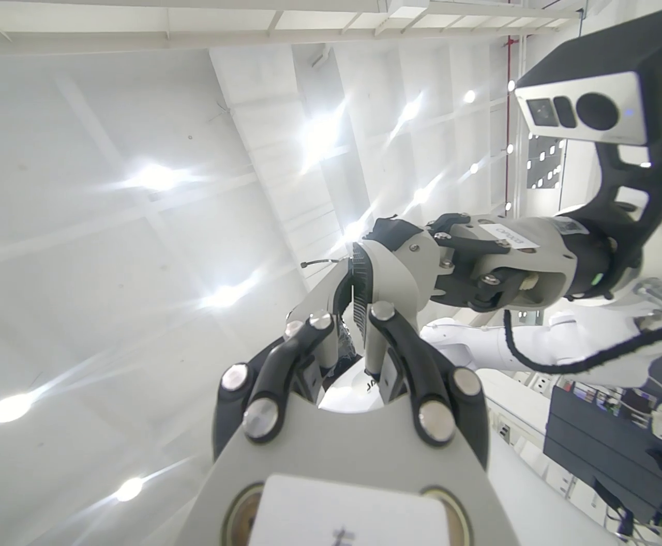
I'm trying to figure out if the point at (x=461, y=479) or the point at (x=510, y=13) is closer to the camera. Which? Answer: point at (x=461, y=479)
Let me know the depth of the point at (x=335, y=231). In cm, please. Digits only. Answer: 505
Say which is more distant from the camera: the point at (x=136, y=118) or the point at (x=420, y=124). Answer: point at (x=420, y=124)
Depth reading at the point at (x=566, y=15), in cm? Digits only. Answer: 552
Find the distance between the point at (x=381, y=194) and the camera. In cm, please. Digits only. Answer: 537
How much is the distance from the point at (x=381, y=194) to the point at (x=335, y=231), in cm? Digits only. Answer: 142
